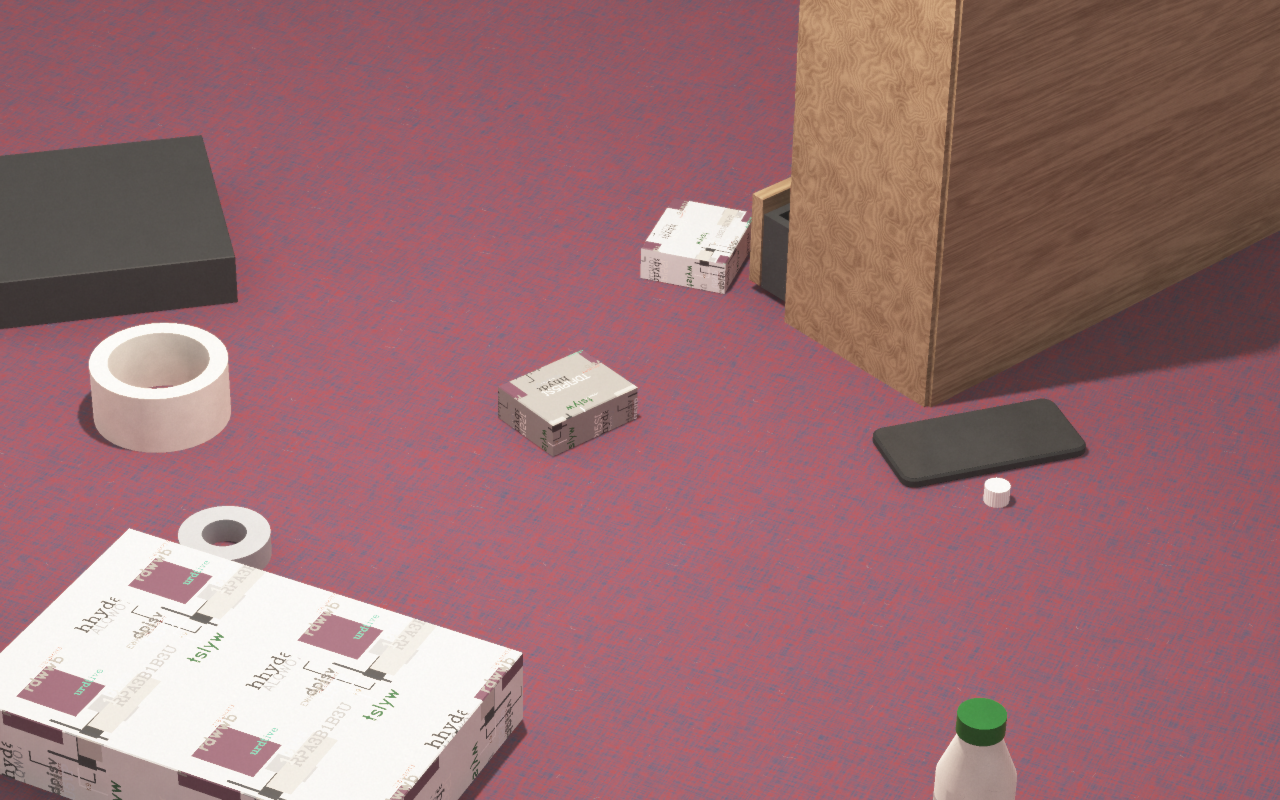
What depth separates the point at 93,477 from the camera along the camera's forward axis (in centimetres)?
246.1

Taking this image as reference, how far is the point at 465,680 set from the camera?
2182 millimetres

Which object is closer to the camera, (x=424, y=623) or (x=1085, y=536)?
(x=424, y=623)

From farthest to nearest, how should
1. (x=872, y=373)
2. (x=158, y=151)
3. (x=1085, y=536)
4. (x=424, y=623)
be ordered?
(x=158, y=151)
(x=872, y=373)
(x=1085, y=536)
(x=424, y=623)

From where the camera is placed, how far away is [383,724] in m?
2.144

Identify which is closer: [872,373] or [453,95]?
[872,373]

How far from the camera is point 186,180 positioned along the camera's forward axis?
8.963ft

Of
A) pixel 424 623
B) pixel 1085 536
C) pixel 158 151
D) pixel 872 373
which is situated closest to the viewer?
pixel 424 623

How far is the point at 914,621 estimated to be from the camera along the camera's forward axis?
233.6 centimetres

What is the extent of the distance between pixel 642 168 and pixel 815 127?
34.0 cm

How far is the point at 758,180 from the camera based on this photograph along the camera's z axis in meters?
2.833

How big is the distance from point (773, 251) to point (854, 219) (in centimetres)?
12.8

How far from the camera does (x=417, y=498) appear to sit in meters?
2.446

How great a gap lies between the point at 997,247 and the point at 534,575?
444 millimetres

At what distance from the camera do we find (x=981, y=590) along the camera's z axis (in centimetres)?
236.6

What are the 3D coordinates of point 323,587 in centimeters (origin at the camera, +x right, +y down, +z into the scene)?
(-22.2, 13.2, 235.6)

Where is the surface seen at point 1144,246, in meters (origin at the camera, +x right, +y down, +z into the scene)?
(0.399, -0.121, 2.655)

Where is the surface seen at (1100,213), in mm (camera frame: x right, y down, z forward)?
(356, -144, 2593)

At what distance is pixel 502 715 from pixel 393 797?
0.140 m

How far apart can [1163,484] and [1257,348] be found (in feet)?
0.688

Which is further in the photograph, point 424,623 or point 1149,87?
point 1149,87

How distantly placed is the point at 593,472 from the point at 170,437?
1.029 feet

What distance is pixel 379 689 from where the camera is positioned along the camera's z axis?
2.173 m
